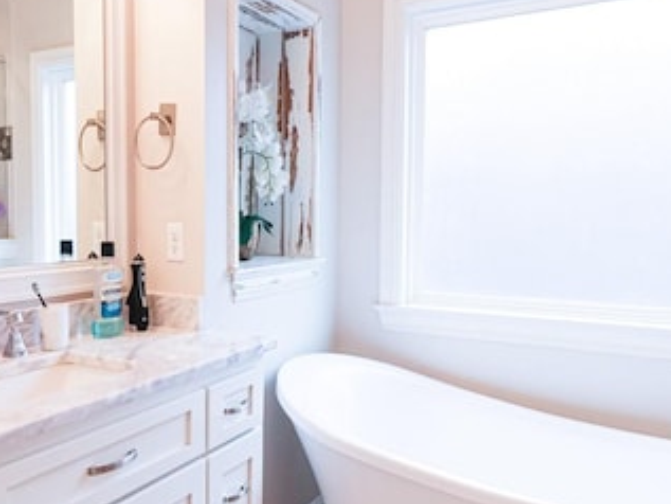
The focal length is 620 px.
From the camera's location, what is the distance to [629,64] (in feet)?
7.99

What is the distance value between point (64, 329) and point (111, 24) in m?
0.96

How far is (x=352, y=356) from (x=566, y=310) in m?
0.84

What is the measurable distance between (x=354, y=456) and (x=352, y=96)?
1.57 metres

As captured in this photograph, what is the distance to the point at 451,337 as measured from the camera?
260 centimetres

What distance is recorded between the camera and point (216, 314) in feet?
6.41

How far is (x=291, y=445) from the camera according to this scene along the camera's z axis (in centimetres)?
244

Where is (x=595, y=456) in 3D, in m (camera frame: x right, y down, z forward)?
(0.86, 0.69, 2.19)

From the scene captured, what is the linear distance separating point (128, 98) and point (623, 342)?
1.90 m

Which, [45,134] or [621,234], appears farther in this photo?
[621,234]

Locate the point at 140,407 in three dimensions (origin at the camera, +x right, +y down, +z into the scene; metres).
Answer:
(-0.42, 0.34, 1.29)

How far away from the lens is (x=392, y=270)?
2677 mm

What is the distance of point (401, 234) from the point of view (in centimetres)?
268

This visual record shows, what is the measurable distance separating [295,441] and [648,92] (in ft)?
6.05

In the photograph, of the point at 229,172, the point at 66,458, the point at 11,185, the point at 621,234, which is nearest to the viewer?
the point at 66,458

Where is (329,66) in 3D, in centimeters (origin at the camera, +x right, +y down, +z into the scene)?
(-4, -77, 265)

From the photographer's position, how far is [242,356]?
64.5 inches

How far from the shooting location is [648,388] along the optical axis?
2310 mm

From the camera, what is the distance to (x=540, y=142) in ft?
8.44

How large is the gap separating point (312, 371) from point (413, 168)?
0.98 m

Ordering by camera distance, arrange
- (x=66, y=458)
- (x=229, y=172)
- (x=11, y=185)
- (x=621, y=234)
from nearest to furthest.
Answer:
(x=66, y=458) → (x=11, y=185) → (x=229, y=172) → (x=621, y=234)

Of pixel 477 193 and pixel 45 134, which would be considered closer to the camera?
pixel 45 134

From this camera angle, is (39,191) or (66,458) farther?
(39,191)
